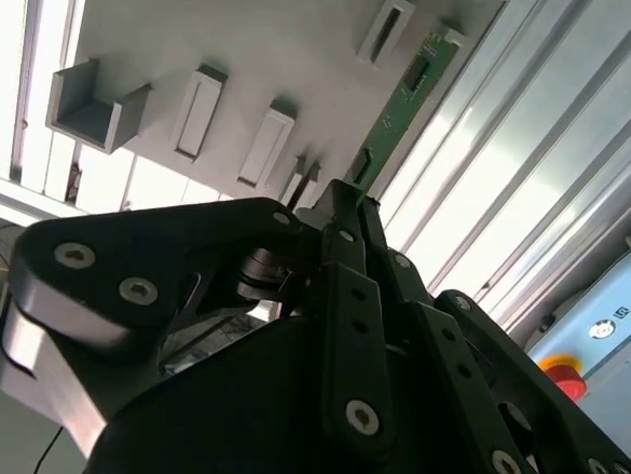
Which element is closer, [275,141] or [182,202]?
[275,141]

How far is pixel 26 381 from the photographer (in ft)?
0.265

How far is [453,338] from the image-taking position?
9.5cm

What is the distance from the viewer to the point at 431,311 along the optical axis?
4.01 inches

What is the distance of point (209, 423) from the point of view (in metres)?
0.061

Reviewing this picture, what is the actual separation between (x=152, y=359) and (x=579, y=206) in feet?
1.023

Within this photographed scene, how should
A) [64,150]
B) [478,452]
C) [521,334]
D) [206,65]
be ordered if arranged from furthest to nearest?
1. [521,334]
2. [64,150]
3. [206,65]
4. [478,452]

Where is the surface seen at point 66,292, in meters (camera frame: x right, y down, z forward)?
(-0.040, 0.009, 0.068)

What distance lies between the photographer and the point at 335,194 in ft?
0.501

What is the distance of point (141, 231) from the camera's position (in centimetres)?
8.8

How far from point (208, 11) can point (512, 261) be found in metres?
0.271

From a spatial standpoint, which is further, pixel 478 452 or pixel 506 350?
pixel 506 350

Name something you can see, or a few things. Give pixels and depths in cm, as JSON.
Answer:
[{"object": "ram", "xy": [407, 95], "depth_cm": 16.0}, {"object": "round logo", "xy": [601, 329], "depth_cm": 30.3}]

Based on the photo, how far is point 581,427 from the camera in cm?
9.0

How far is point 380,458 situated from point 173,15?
25.5cm

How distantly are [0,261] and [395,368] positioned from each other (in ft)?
5.478

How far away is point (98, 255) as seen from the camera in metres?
0.077

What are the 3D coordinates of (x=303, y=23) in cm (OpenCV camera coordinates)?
(-0.7, -12.0, 23.9)
